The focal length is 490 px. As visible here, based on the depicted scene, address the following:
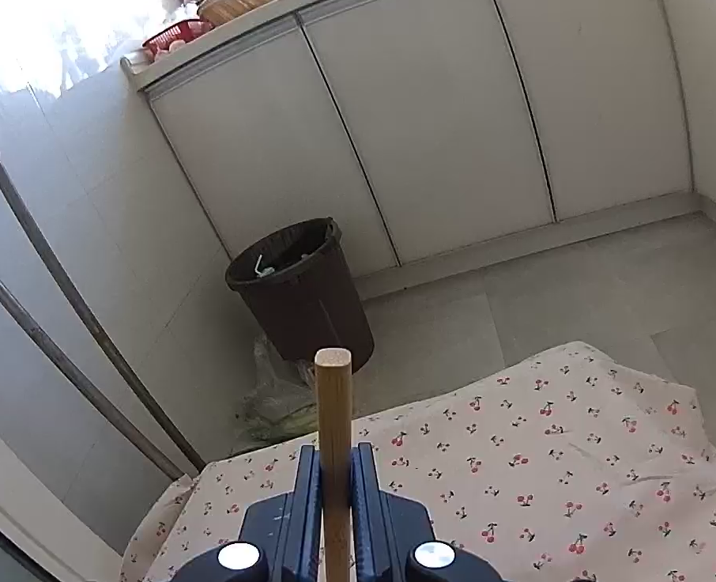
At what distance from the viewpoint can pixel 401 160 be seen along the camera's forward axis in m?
1.059

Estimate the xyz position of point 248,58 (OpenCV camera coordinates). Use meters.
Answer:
(-0.230, -0.510, 0.959)

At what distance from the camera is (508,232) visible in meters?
1.137

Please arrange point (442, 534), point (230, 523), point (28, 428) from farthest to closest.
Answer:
point (28, 428) > point (230, 523) > point (442, 534)

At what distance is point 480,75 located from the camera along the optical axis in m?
0.946

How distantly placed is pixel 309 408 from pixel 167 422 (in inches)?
12.91

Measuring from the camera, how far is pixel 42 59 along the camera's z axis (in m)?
0.690

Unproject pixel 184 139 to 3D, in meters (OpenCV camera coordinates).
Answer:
(-0.401, -0.364, 1.059)

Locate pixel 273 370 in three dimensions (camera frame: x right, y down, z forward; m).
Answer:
(-0.178, 0.165, 0.999)

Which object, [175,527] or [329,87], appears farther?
[329,87]

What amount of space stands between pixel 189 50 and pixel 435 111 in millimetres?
552

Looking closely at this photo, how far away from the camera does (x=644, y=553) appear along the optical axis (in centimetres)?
27.8

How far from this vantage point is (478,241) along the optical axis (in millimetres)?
1154

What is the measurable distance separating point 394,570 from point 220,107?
109.9cm

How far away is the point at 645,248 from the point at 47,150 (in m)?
1.269

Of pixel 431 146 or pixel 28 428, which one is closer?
pixel 28 428

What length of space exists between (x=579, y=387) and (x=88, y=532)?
54.6 cm

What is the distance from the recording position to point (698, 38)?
0.727m

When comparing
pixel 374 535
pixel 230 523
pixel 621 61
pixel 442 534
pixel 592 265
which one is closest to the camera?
pixel 374 535

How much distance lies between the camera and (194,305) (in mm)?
1003

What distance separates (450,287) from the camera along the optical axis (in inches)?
47.16

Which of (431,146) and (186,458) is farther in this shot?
(431,146)

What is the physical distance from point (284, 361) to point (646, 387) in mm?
755
